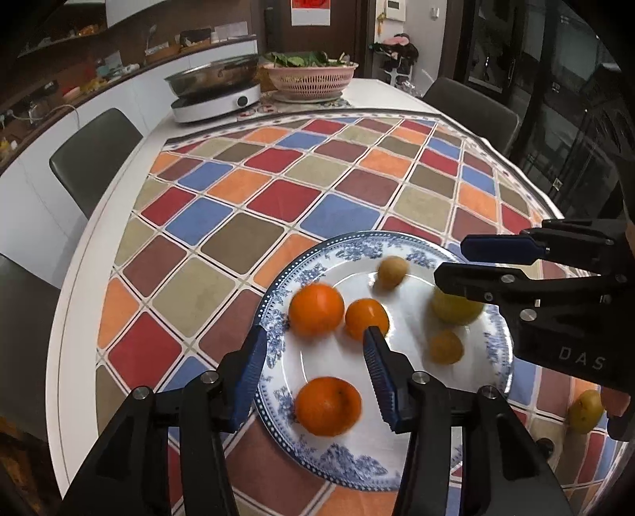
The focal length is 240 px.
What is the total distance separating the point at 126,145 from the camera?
0.52 meters

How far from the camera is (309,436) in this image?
0.429ft

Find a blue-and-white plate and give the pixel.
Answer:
(438,373)

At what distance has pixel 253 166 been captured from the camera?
0.33m

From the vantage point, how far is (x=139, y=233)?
0.26 meters

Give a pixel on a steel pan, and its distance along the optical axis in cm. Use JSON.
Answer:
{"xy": [216, 85], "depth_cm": 41.6}

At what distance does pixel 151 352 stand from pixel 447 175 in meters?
0.44

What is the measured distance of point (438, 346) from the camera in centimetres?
15.5

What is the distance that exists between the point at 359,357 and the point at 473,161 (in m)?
0.43

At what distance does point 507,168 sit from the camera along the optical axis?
36.9 centimetres

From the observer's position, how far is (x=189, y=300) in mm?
202

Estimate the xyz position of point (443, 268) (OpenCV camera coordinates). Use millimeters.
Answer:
(72, -1, 124)

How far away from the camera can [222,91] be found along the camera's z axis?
1.421 feet

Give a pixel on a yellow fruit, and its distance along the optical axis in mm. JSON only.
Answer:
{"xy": [457, 312], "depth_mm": 160}

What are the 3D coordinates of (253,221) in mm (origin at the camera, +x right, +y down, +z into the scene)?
(-67, -53, 258)

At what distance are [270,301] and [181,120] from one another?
56.3 centimetres

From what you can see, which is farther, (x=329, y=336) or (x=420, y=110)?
(x=420, y=110)

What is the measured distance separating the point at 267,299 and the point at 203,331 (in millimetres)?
63

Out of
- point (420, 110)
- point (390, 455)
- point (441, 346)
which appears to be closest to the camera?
point (390, 455)

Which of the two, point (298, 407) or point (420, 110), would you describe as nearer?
point (298, 407)
